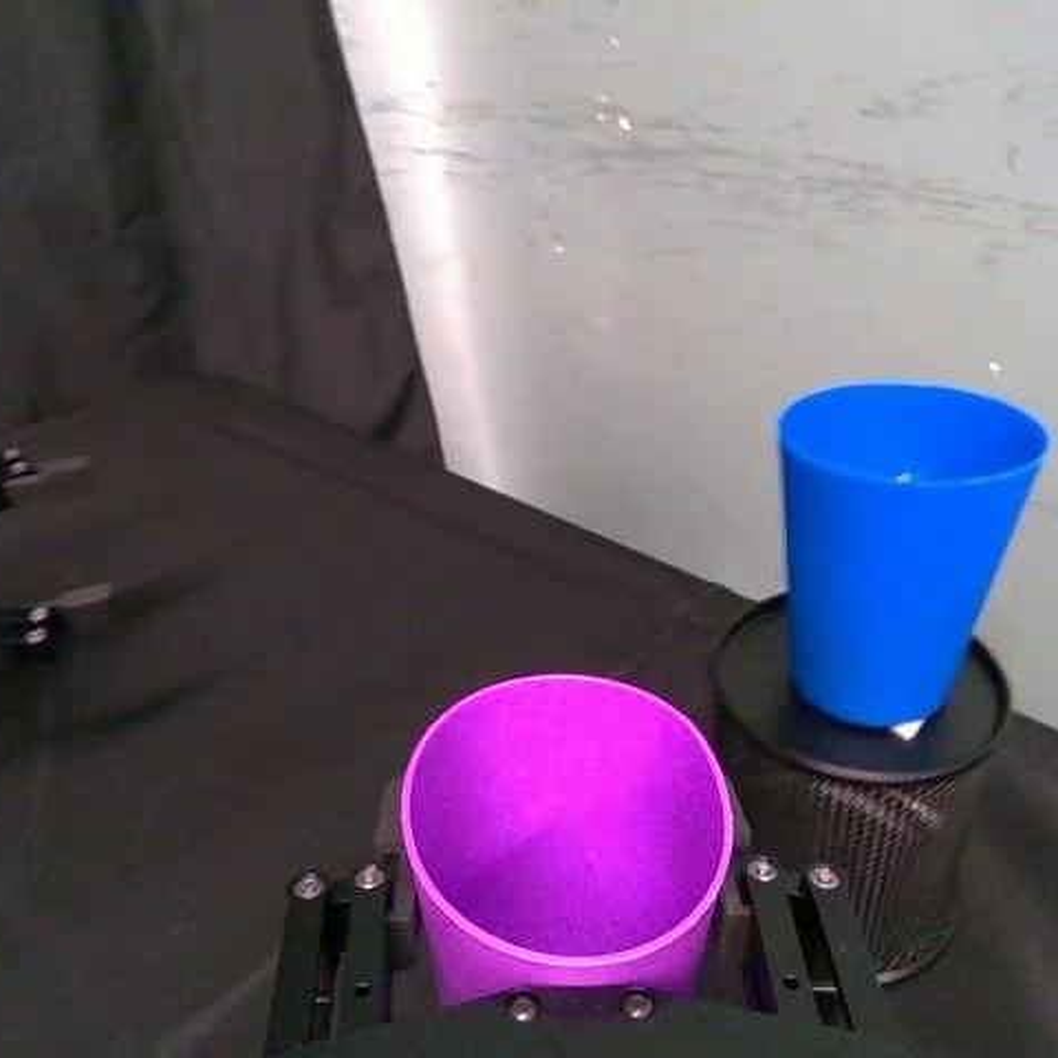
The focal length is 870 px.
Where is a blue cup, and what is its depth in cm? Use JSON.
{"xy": [884, 605], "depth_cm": 21.6}
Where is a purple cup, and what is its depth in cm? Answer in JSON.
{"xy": [567, 805], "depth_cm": 16.9}
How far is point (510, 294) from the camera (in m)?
0.904
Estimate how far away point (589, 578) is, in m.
0.482
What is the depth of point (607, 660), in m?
0.423
